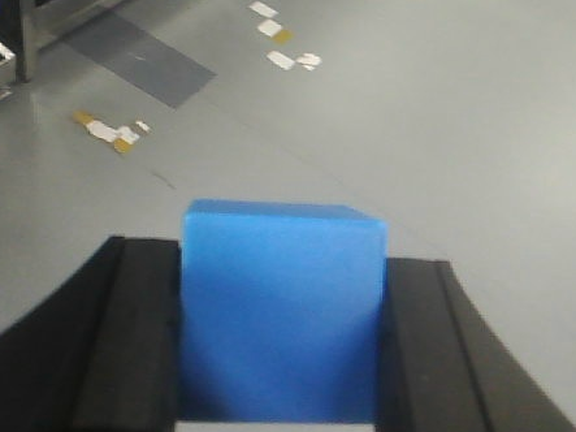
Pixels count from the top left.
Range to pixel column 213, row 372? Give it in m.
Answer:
0.12 m
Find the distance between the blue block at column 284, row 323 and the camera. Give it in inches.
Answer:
5 in
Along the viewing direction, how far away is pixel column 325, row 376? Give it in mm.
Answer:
120 mm
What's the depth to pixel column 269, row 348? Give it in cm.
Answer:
12 cm
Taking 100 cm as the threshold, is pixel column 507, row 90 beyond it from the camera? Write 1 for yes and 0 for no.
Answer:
1
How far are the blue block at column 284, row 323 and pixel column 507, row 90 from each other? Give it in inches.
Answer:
70 in
